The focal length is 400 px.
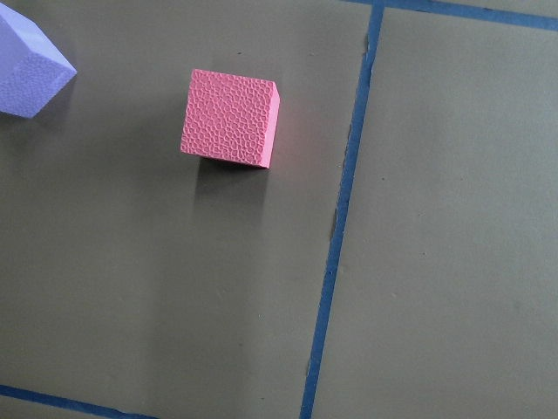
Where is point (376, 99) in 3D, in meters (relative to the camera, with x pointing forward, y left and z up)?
(0.339, -0.081, 0.091)

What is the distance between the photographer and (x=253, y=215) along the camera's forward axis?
1.153 ft

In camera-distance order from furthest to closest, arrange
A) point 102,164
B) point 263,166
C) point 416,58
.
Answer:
1. point 102,164
2. point 416,58
3. point 263,166

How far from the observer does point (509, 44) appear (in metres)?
0.33

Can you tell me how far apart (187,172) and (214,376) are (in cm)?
18.4

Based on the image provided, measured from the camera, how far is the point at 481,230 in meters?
0.34

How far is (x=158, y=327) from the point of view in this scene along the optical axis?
0.36m

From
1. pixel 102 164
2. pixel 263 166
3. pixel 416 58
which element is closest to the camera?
pixel 263 166

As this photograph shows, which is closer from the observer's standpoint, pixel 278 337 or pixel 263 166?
pixel 263 166

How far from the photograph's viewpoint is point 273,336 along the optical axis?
0.36 meters

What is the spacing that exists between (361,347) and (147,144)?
25.8 cm

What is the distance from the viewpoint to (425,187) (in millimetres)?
340

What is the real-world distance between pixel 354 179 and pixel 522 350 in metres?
0.20

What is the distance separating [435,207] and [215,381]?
246mm

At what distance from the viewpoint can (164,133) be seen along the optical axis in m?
0.35

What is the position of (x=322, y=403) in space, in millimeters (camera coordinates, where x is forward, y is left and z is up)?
(355, -37, -172)

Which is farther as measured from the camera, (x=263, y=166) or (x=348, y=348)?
(x=348, y=348)

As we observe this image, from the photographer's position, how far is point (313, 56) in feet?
1.12

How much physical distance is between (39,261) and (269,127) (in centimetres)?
24.6

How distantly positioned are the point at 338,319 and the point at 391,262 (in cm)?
6.7

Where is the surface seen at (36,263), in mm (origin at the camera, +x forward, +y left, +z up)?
(367, 222, -50)

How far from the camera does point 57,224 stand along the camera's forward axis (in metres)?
0.36

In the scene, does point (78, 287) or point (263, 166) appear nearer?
point (263, 166)
